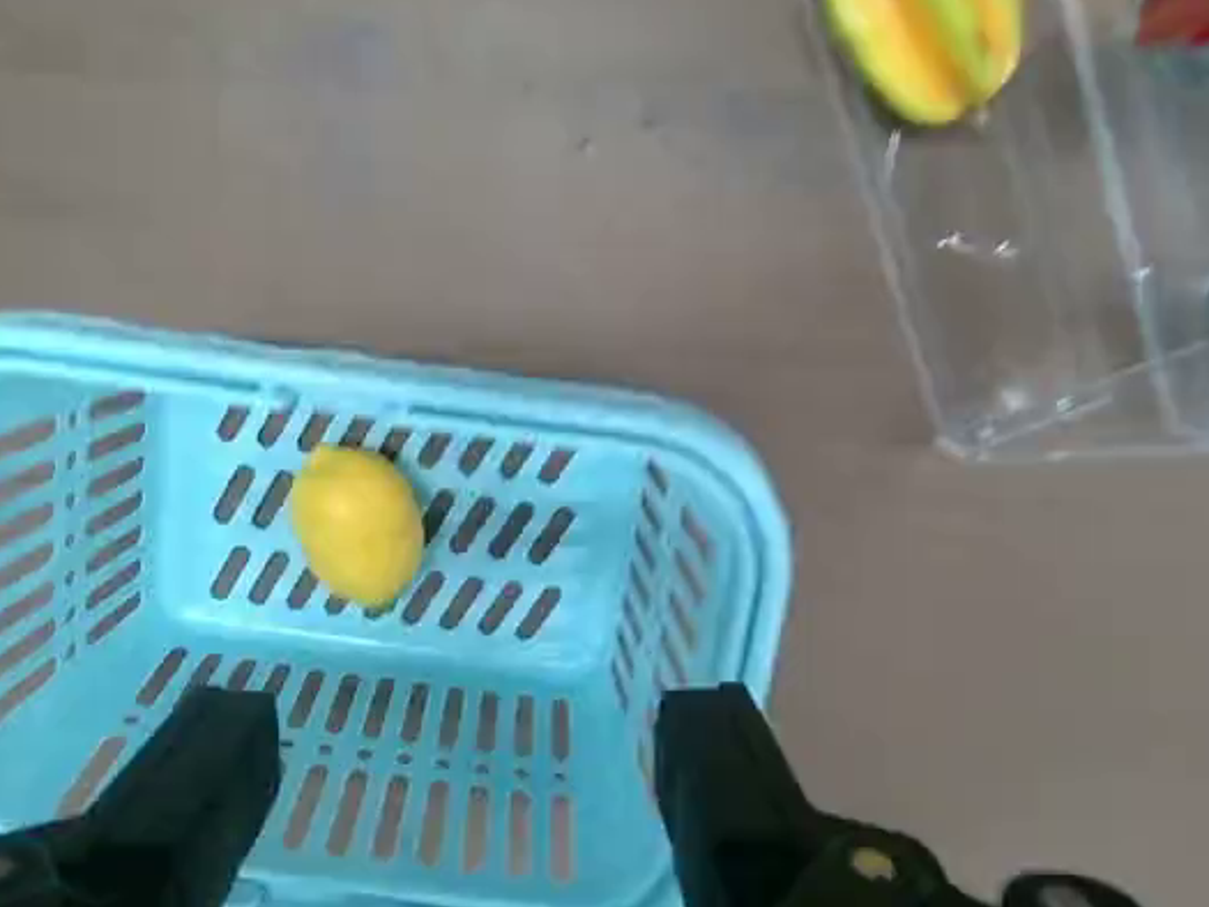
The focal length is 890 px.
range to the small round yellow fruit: 45.6cm
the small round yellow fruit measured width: 7.6cm
